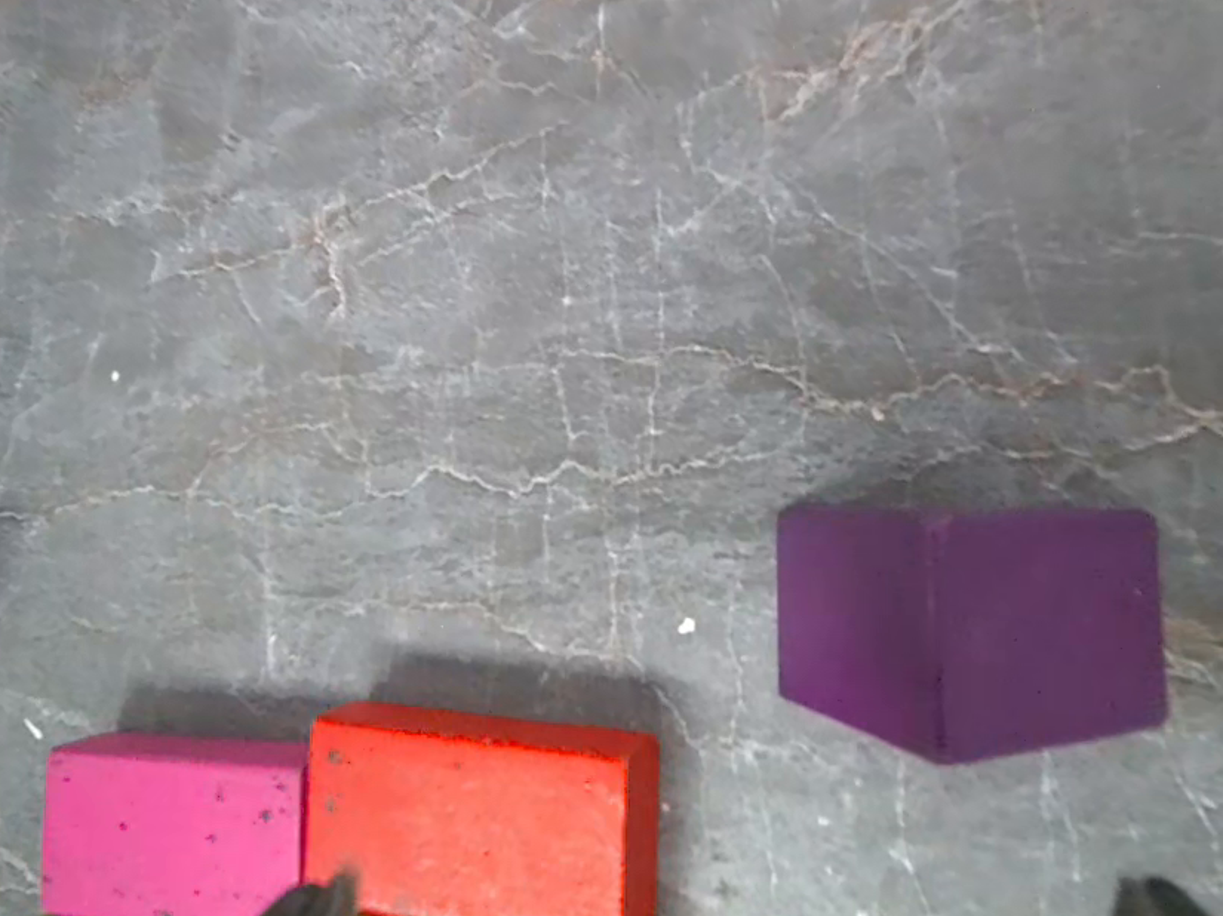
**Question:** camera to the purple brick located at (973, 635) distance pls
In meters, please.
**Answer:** 0.129 metres

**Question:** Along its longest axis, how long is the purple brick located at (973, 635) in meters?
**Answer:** 0.056 metres

